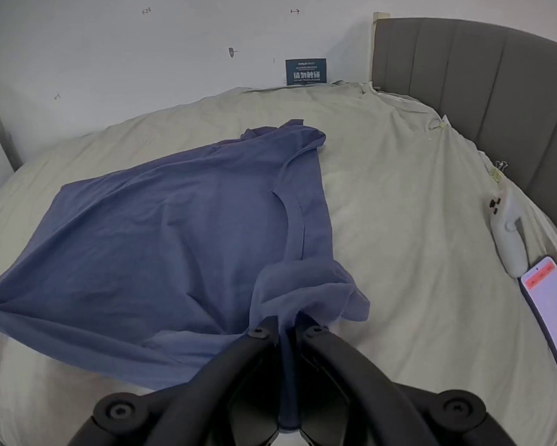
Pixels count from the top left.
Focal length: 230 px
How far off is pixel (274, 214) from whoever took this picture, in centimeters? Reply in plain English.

Relative to the camera, pixel (274, 214) sits at a depth of 27.9 cm.

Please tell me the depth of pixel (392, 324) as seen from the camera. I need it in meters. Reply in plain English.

Along the camera's viewing axis, pixel (392, 324) is 0.183 m out.

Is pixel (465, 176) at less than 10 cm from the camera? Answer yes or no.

no

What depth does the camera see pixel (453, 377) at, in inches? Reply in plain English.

Pixel (453, 377) is at a depth of 5.3 in.

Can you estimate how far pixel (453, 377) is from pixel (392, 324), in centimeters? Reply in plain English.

A string stretched from pixel (392, 324) to pixel (453, 377) would measure 8.3 cm.

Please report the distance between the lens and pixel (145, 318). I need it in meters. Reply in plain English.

Relative to the camera, pixel (145, 318) sits at a depth of 0.201 m.

